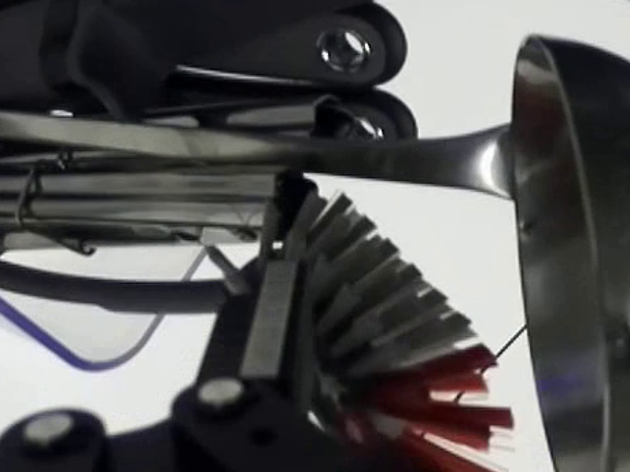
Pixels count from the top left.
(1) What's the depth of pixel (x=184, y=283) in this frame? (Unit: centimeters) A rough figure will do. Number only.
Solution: 25
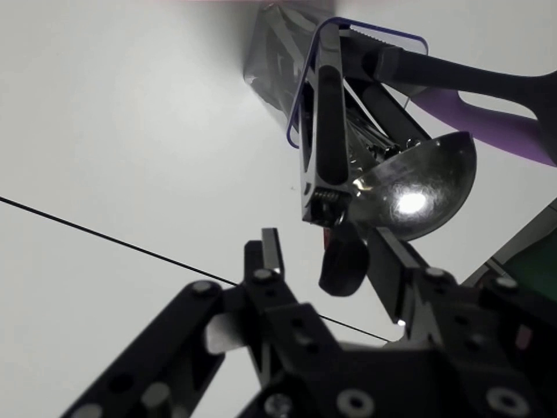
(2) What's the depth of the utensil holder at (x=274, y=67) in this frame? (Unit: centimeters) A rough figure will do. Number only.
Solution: 40
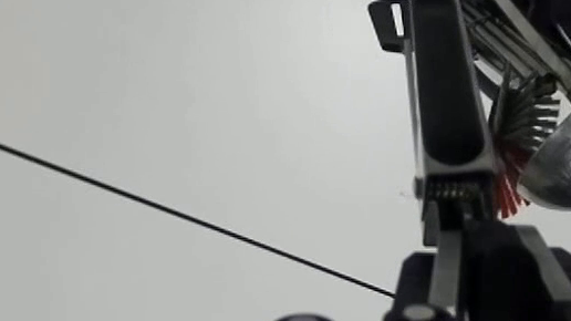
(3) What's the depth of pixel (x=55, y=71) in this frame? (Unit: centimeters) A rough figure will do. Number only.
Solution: 65
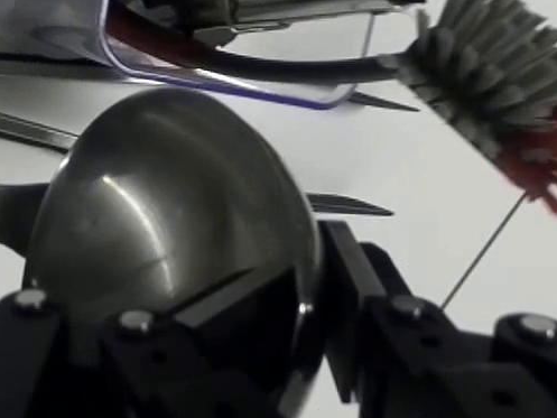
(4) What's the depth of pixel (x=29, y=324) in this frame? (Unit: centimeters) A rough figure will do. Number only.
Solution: 12
